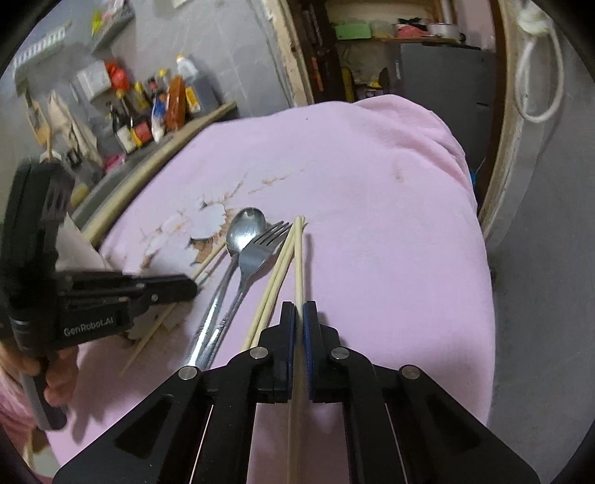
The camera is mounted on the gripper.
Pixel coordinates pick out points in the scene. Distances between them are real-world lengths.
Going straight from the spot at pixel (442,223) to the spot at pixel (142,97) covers 1.030 m.
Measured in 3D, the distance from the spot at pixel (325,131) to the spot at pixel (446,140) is 0.159 m.
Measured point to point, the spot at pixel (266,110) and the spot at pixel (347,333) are 0.766 m apart.
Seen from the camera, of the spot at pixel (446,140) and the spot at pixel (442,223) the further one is the spot at pixel (446,140).
